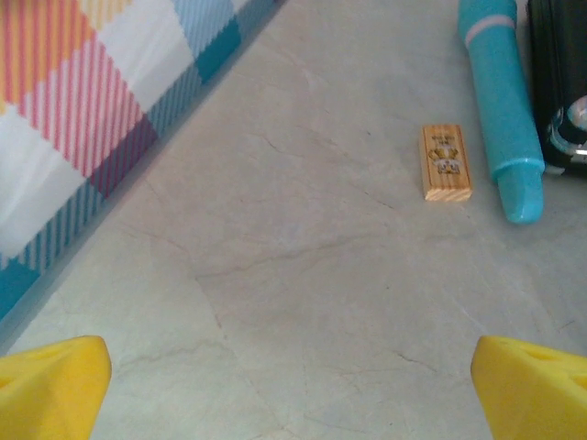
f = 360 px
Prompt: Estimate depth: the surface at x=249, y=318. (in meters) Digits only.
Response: 0.231

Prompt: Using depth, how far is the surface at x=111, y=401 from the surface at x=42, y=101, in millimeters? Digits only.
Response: 216

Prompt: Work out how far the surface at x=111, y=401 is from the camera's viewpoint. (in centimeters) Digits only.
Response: 21.6

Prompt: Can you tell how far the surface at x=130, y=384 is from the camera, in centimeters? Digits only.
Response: 21.9

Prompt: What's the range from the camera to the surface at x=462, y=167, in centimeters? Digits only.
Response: 25.0

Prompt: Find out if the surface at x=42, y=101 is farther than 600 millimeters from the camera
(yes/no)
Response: No

